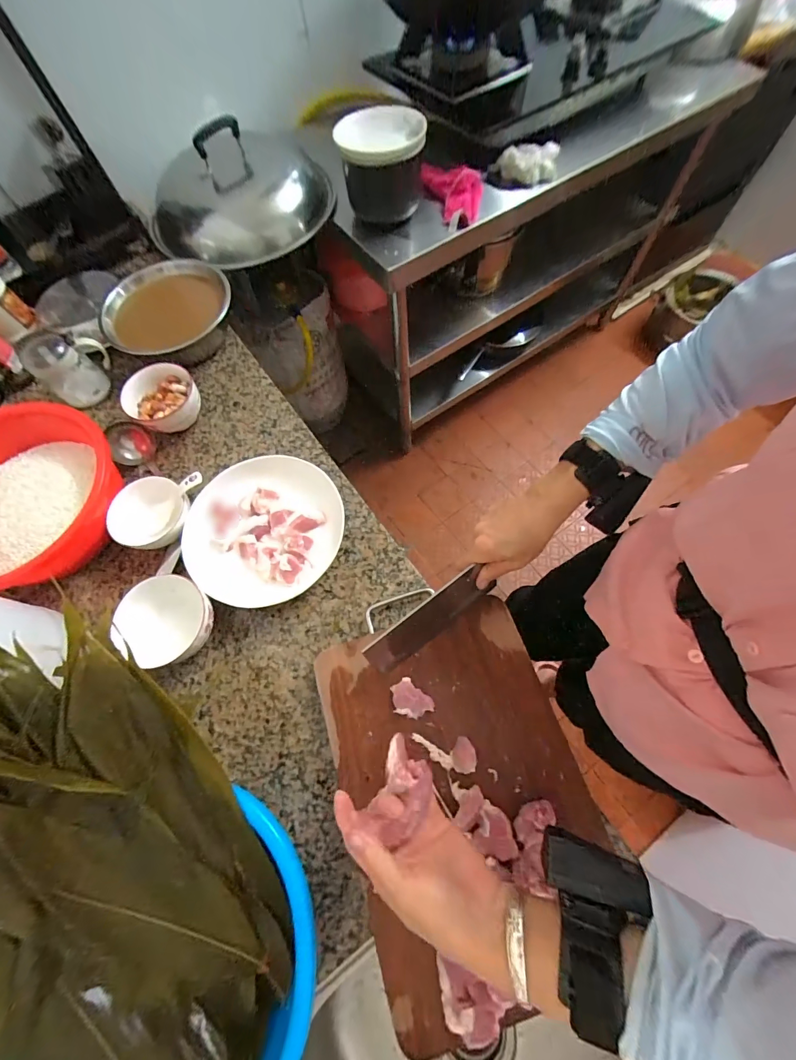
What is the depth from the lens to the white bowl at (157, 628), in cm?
47.8
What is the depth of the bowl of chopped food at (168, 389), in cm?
62.0
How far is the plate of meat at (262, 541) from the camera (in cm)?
54.5
